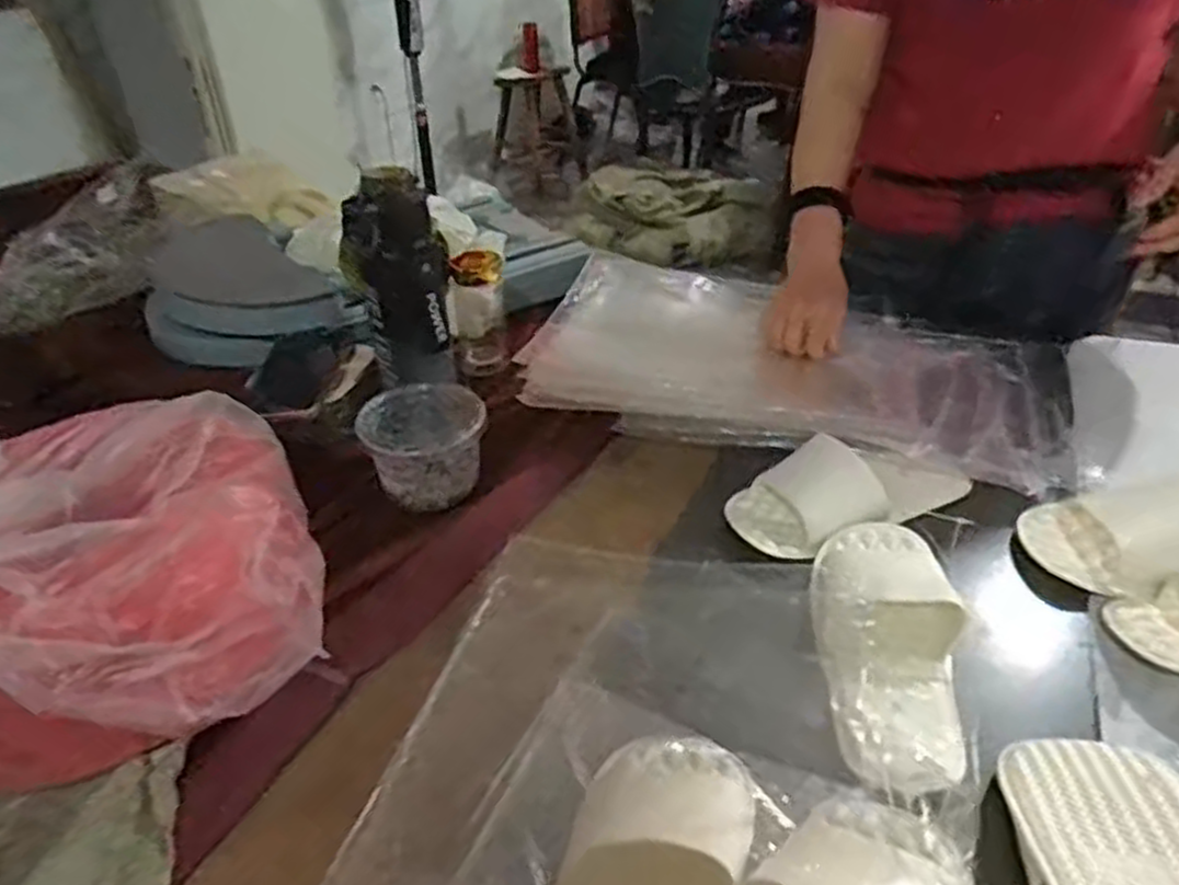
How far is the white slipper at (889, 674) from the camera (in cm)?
61.0
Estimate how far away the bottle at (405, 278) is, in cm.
83.2
